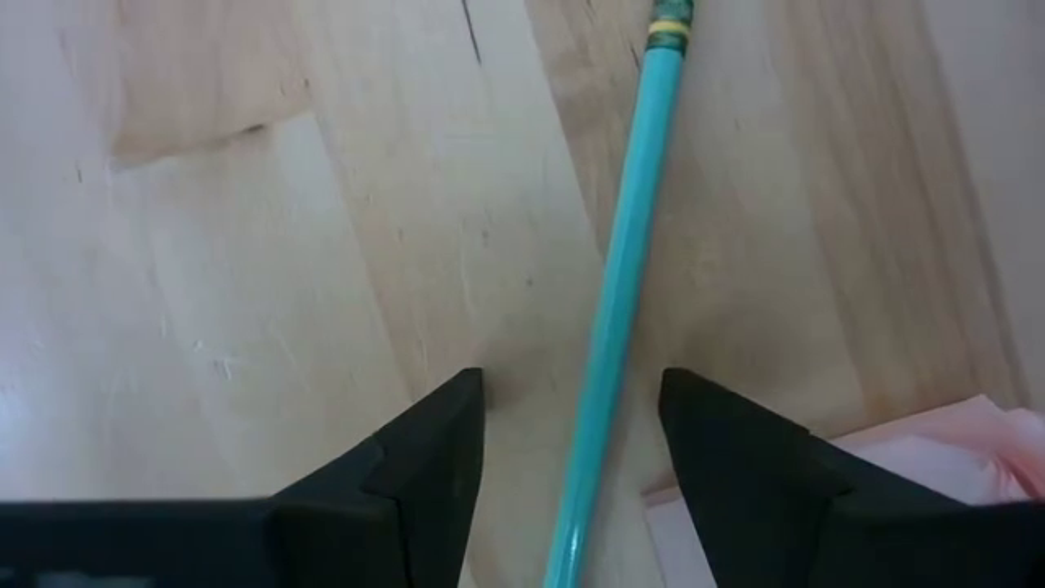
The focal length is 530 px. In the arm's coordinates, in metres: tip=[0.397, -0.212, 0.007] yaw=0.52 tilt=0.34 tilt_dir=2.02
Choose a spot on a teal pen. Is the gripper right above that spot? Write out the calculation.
Teal pen: pixel (613, 342)
Going straight down, the gripper lands at: (576, 389)
Offset right in the picture ≈ 0.005 m
Offset up in the picture ≈ 0.011 m
Picture right, in the arm's axes = (cos(yaw), sin(yaw)) = (cos(0.52), sin(0.52)) = (0.868, 0.497)
Picture up, in the arm's axes = (-sin(yaw), cos(yaw)) = (-0.497, 0.868)
Move = offset right × picture right + offset up × picture up = 0.005 × (0.868, 0.497) + 0.011 × (-0.497, 0.868) = (-0.001, 0.012) m
Goal = tip + move = (0.397, -0.212) + (-0.001, 0.012) = (0.396, -0.200) m
Length of the move = √((-0.001)² + 0.012²) = 0.012 m
Lined up (within 0.02 m)? 0.012 < 0.02, so yes
